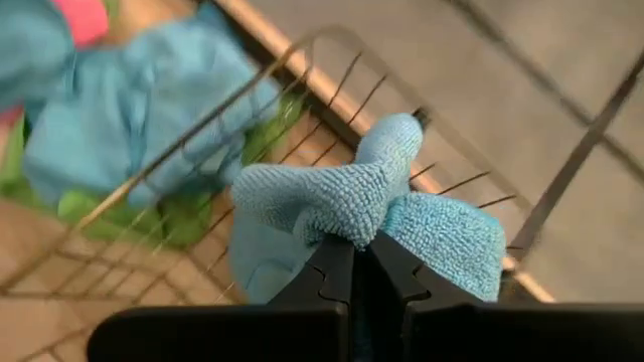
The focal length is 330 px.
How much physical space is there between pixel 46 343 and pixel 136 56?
25.2cm

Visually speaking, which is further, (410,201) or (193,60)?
(193,60)

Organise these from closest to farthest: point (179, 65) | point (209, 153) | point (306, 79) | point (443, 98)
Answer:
point (209, 153), point (179, 65), point (306, 79), point (443, 98)

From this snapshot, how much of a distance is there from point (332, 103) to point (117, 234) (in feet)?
0.74

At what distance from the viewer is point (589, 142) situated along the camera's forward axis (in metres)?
1.56

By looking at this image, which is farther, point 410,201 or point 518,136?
point 518,136

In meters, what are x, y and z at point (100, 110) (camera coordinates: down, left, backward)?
(-0.060, 0.192, -0.272)

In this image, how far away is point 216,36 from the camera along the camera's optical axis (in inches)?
12.26

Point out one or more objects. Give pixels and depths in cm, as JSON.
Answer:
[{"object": "blue towel", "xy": [367, 215], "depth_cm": 9.1}]

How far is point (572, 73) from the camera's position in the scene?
5.391ft

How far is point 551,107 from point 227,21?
1715 millimetres

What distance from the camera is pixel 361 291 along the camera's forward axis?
0.295 ft

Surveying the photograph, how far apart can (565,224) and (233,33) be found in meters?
1.60

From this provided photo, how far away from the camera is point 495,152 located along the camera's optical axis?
4.671 feet

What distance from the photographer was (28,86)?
0.27 m

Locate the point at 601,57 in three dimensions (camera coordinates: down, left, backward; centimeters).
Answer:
(-65.3, -144.7, -171.4)

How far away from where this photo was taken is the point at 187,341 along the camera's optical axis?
0.04m

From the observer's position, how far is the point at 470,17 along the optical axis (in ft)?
5.18
